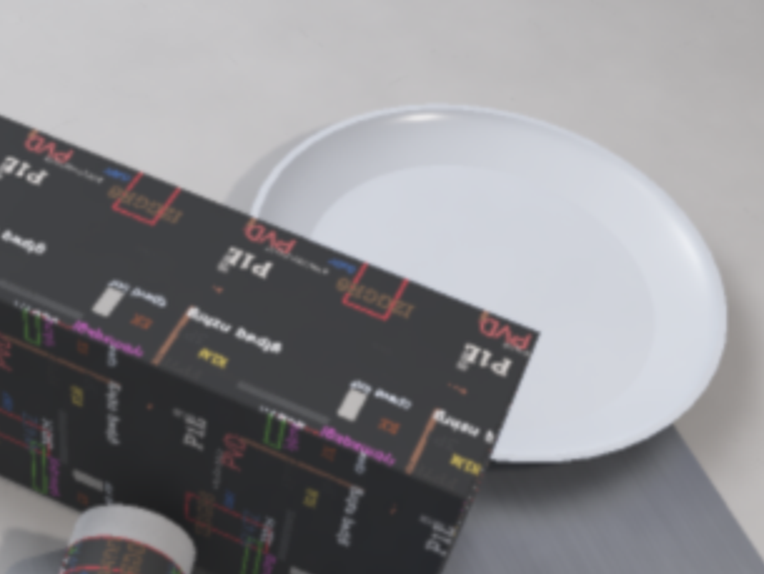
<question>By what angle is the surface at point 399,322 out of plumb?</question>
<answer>90 degrees</answer>
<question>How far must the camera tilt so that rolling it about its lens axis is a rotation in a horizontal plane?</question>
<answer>44 degrees</answer>
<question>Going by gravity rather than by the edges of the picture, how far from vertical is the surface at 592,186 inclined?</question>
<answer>62 degrees</answer>
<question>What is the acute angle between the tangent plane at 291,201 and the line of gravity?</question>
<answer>60 degrees</answer>
